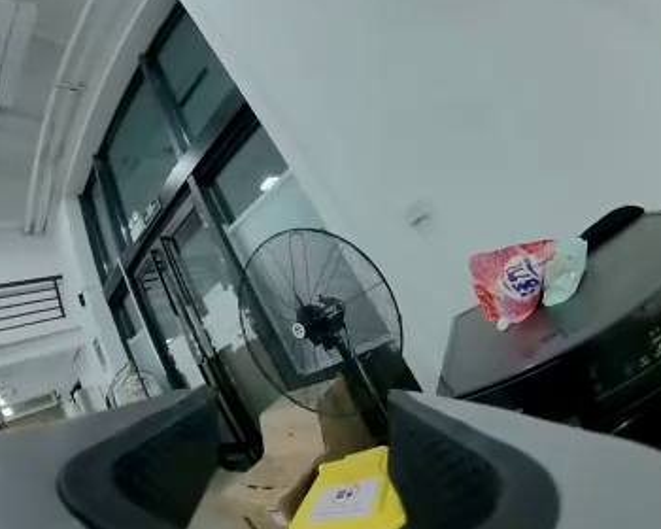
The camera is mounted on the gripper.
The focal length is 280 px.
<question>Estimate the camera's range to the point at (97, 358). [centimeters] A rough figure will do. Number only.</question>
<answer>306</answer>
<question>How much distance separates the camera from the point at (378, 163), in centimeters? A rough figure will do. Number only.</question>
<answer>120</answer>
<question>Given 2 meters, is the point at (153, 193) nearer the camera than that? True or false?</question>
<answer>false</answer>
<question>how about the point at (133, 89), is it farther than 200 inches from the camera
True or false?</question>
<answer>false</answer>
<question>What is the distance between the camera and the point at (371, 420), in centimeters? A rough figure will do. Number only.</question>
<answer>155</answer>
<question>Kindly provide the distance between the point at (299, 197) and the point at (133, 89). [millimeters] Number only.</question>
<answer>3048</answer>
